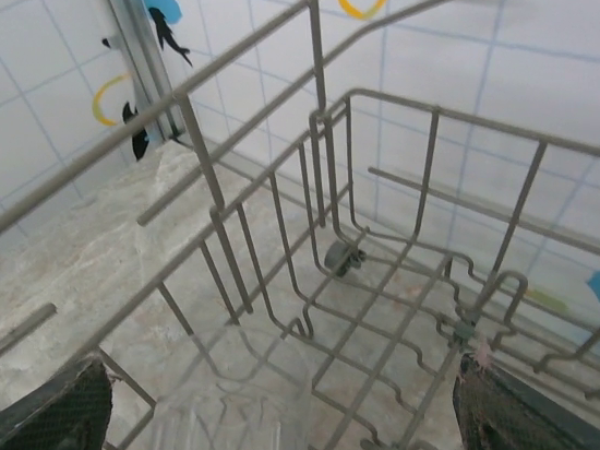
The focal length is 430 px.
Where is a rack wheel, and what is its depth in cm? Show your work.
Location: (339, 249)
Opposite edges: (326, 252), (359, 268)
Span in the image = √((359 - 326)² + (268 - 252)²) = 37 px
Real span ≈ 3.4 cm
Depth = focal length × real span / span in the image = 430 × 3.4 / 37 = 39.5 cm
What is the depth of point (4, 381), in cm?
36.2
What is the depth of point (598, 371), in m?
0.30
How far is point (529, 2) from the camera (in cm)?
23.7
